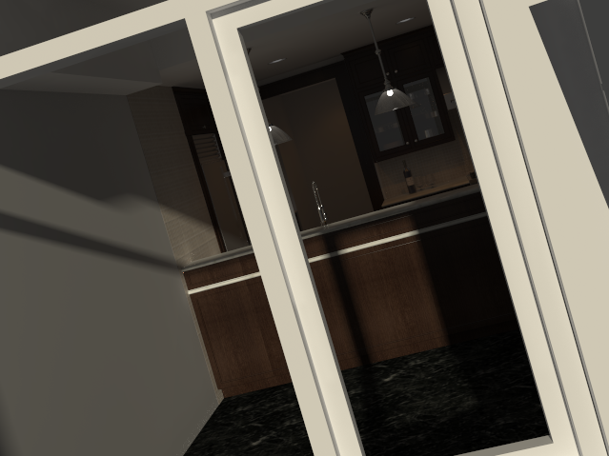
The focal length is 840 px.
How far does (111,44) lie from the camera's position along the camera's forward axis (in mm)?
2456

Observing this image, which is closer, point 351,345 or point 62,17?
point 62,17

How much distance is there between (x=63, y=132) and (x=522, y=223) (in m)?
3.47

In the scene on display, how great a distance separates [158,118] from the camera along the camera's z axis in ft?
22.8

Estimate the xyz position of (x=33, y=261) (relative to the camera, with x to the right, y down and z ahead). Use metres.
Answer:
(-1.40, 0.17, 4.33)

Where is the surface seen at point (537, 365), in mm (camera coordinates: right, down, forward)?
(665, 391, 2462)

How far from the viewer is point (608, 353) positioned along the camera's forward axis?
2.32 m

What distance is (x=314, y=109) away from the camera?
13048 millimetres

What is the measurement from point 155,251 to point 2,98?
1.94 metres

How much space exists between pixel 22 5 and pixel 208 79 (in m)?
2.31

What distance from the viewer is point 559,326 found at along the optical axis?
93.6 inches

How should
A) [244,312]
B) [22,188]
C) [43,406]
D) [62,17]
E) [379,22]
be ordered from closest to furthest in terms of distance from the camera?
[43,406] < [22,188] < [62,17] < [244,312] < [379,22]

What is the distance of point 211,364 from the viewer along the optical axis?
6.60m

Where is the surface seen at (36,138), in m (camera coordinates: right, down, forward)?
(-1.52, -0.51, 4.70)

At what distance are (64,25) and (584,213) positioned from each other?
11.2 ft

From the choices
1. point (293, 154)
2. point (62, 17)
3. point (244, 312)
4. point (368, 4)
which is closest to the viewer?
point (62, 17)

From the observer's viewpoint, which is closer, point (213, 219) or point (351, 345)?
point (351, 345)

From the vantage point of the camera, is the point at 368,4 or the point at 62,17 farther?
the point at 368,4

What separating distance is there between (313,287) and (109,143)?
11.8 ft

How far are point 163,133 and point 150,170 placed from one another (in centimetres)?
66

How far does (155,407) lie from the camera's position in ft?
17.6

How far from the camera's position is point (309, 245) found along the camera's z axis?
6370 mm

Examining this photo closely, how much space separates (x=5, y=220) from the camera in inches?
163
